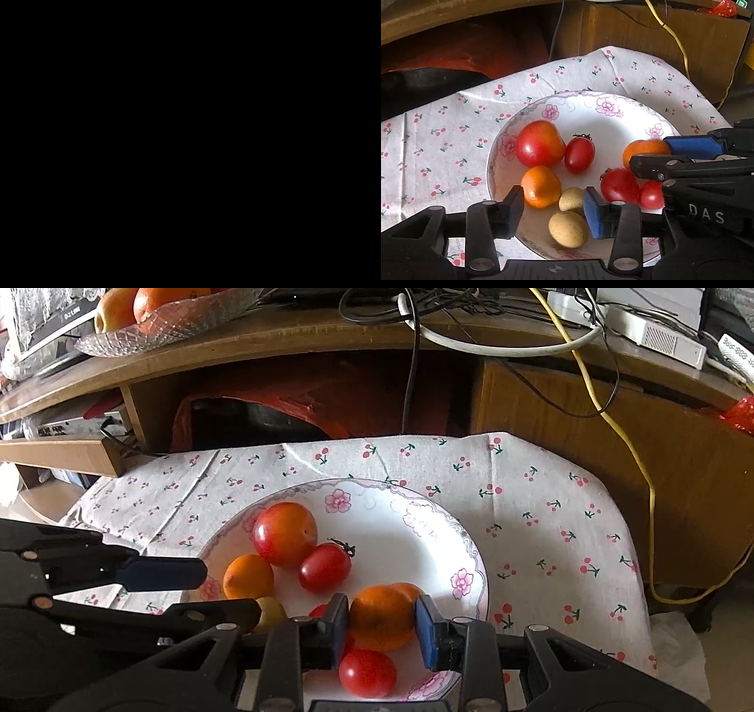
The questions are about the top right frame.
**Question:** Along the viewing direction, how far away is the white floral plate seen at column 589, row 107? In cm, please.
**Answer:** Roughly 25.9 cm.

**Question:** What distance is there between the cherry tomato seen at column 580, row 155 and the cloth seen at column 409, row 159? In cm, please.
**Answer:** I'd say 18.4 cm.

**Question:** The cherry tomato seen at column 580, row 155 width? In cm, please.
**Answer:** 2.6 cm

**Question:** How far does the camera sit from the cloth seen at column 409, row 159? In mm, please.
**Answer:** It's roughly 235 mm from the lens.

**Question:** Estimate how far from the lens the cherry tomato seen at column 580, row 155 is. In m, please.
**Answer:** 0.211 m or so.

